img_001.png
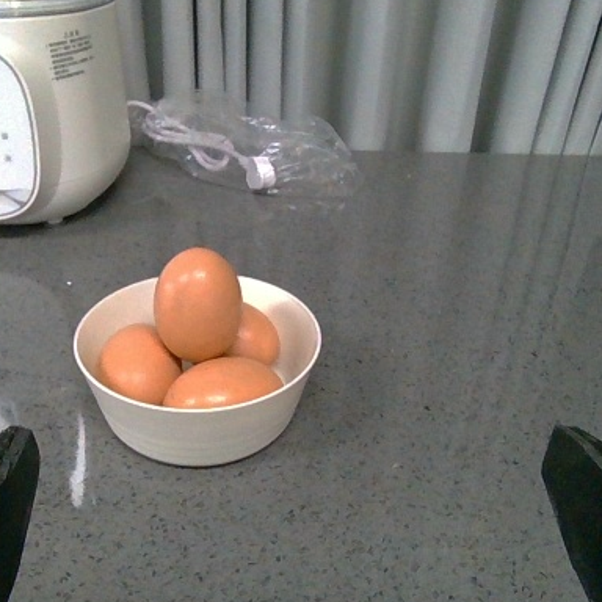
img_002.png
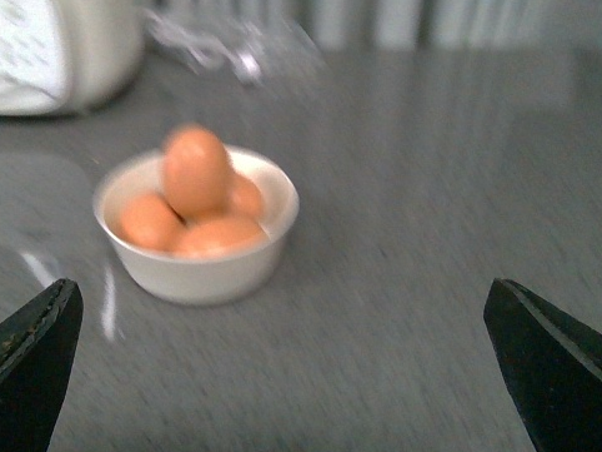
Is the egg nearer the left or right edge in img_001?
left
